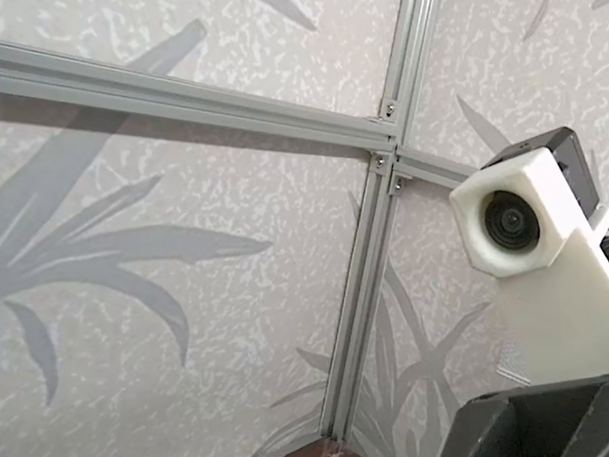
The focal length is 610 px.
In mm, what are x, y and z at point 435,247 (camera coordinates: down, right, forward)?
(23, 169, 800)

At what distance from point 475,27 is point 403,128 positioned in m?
0.150

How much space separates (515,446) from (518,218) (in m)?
0.072

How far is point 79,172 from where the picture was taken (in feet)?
1.928

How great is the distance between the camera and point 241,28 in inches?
25.58

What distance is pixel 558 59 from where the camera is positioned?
2.232 feet

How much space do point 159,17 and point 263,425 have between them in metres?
0.457

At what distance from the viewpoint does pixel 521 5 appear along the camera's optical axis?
2.333 feet

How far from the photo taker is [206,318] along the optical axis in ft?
2.355

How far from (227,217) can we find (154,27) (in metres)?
0.185

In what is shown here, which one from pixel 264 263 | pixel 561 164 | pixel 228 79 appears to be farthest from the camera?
pixel 264 263

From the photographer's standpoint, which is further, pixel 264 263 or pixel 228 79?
pixel 264 263

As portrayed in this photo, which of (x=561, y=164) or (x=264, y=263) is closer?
(x=561, y=164)

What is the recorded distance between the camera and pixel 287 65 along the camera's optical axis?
698mm

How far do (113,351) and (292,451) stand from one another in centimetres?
28.8

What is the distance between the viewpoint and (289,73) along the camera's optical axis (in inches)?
27.69

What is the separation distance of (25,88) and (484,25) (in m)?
0.482

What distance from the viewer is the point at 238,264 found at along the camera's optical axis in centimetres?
72.7

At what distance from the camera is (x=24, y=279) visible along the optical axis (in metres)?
0.581

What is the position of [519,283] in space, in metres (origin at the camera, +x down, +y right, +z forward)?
(0.017, 0.071, 0.197)

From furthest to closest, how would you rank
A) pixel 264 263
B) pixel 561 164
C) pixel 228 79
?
pixel 264 263
pixel 228 79
pixel 561 164

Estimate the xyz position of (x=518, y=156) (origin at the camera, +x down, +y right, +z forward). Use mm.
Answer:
(-22, 66, 187)
